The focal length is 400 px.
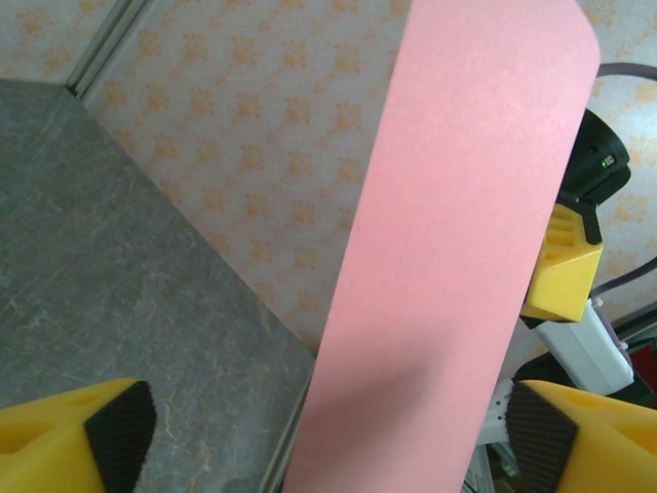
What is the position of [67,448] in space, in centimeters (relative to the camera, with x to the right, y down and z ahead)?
(-4.0, 3.2, 6.3)

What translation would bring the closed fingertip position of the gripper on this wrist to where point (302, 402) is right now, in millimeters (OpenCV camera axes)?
(-37, 229, 595)

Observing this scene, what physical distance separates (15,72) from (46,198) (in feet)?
0.939

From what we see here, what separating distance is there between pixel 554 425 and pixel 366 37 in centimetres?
71.1

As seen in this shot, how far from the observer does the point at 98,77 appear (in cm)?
78.6

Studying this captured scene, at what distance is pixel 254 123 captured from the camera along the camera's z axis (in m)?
0.756

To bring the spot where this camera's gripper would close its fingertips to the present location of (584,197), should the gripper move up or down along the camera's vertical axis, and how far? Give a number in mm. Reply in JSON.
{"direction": "up", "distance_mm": 71}

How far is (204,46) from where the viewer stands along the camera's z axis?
734 millimetres

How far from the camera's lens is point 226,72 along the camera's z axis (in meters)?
0.740

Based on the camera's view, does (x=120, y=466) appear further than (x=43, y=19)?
No

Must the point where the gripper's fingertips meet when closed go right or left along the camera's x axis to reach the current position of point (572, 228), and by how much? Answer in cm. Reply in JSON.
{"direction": "right", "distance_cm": 10.6}

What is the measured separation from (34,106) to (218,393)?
0.546 metres

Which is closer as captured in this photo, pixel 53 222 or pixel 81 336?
pixel 81 336

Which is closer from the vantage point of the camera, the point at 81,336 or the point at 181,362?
the point at 81,336

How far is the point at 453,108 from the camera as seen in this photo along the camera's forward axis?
87 millimetres

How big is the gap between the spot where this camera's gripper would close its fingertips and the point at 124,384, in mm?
44

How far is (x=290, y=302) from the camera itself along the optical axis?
849 mm

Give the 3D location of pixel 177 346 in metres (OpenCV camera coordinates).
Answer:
(-0.204, 0.138, 0.562)

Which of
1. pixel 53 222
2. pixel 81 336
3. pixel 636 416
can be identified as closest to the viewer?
pixel 636 416

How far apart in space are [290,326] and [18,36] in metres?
0.685

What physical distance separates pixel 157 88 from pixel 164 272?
383mm

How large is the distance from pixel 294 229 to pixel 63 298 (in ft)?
1.380

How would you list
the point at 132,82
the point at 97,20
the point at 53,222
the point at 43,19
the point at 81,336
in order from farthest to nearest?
the point at 132,82 → the point at 97,20 → the point at 43,19 → the point at 53,222 → the point at 81,336

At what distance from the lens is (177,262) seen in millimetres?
670

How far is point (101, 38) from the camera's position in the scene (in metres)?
0.746

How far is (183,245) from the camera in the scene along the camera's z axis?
71.2 centimetres

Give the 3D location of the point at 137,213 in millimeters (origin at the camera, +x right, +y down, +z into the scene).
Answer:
(-312, -58, 674)
